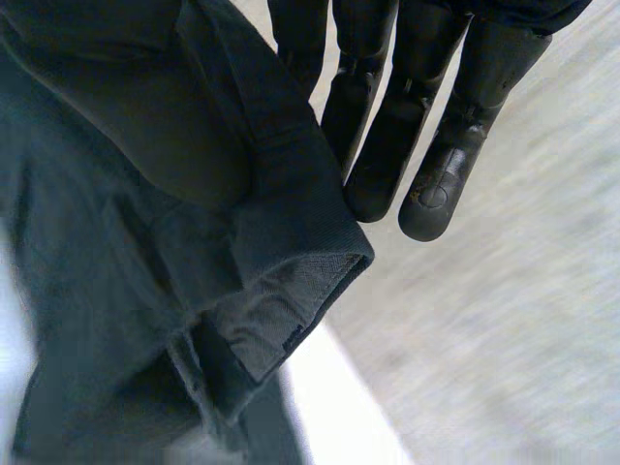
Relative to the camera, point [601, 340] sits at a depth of 46.7 cm.
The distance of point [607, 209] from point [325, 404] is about 42.6 cm.
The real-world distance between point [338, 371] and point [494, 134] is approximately 40.0 cm.
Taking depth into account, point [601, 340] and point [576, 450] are 13.9 cm apart.
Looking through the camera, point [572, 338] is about 48.0 cm away.
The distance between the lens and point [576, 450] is 46.6 cm.
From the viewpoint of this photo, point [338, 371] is 50.4 cm away.
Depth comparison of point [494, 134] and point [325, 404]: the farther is point [494, 134].
